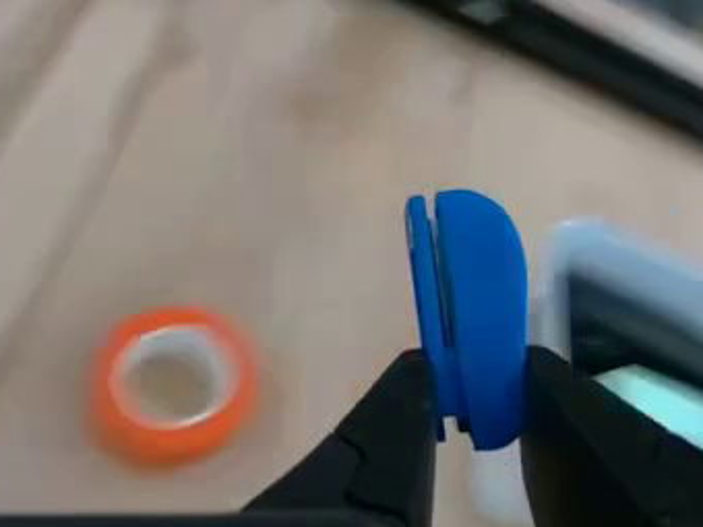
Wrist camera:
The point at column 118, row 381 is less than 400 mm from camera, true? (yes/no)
Yes
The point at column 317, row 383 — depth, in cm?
The z-distance from the camera to the point at column 317, row 383 is 32 cm.
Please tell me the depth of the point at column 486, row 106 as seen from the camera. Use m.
The distance from the camera to the point at column 486, row 106 is 0.49 m.
